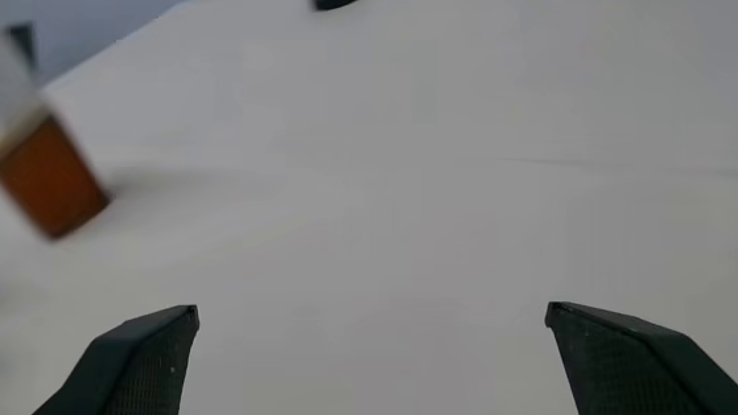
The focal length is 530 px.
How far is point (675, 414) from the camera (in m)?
0.066
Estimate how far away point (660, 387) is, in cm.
6.9
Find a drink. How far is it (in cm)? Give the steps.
Location: (38, 165)
Opposite edges: (14, 133), (85, 222)
Apparent size = sqrt((85 - 14)^2 + (222 - 133)^2) = 114 px
Real size: about 7.1 cm
Distance = focal length * real size / apparent size = 530 * 7.1 / 114 = 33.0 cm
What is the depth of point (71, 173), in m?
0.346
